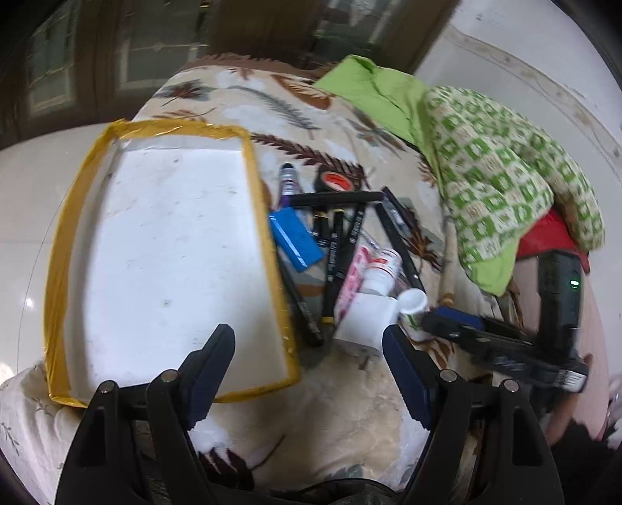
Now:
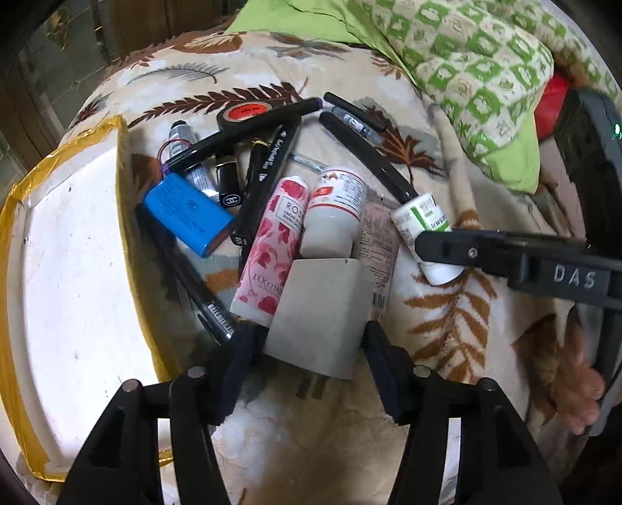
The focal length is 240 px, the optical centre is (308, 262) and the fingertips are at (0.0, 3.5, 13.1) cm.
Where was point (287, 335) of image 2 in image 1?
[353, 332]
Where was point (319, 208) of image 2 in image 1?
[378, 270]
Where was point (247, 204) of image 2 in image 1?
[341, 253]
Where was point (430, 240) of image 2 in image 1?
[431, 318]
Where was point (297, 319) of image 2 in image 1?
[361, 323]
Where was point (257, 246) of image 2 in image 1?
[348, 280]
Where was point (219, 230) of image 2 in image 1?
[315, 260]
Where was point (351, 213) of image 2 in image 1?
[393, 279]
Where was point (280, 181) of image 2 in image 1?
[359, 246]
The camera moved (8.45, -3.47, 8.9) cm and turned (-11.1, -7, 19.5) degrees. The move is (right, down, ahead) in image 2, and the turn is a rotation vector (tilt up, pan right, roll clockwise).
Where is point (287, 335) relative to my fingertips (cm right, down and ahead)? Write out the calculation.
Same point in image 1: (353, 332)
Lens distortion: small
With the camera's turn undone = (353, 332) rotated by (11.1, 7, -19.5) degrees = (395, 262)
Shift in x = 395 - 287 = 108 px
Pixels from centre = 395 - 308 = 87 px
Depth = (focal length · move right - pixels from centre · move ahead) / shift = (240 · 8.45 - 87 · 8.9) / 108 = (2028 - 774.3) / 108 = 1253.7 / 108 = 11.6 cm
Right of the camera ≈ -1.1 cm
Down from the camera ≈ 3.7 cm
Offset = (right, down, depth) - fingertips = (-1.1, 3.7, 11.6) - (0.0, 3.5, 13.1) = (-1.1, 0.2, -1.5) cm
Is that point where the fingertips would close? yes
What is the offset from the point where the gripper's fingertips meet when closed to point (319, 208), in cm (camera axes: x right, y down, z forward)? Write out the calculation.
Same point in image 1: (378, 270)
Lens distortion: small
With the camera's turn undone = (378, 270) rotated by (11.1, 7, -19.5) degrees = (403, 192)
Shift in x = 403 - 319 = 84 px
Pixels from centre = 403 - 308 = 95 px
Depth = (focal length · move right - pixels from centre · move ahead) / shift = (240 · 8.45 - 95 · 8.9) / 84 = (2028 - 845.5) / 84 = 1182.5 / 84 = 14.1 cm
Right of the camera = (x - centre x) · depth / focal length = (319 - 308) · 14.1 / 240 = 0.6 cm
Down from the camera = (y - centre y) · depth / focal length = (208 - 262) · 14.1 / 240 = -3.2 cm
Offset = (right, down, depth) - fingertips = (0.6, -3.2, 14.1) - (0.0, 3.5, 13.1) = (0.6, -6.7, 1.0) cm
Is that point where the fingertips would close? no
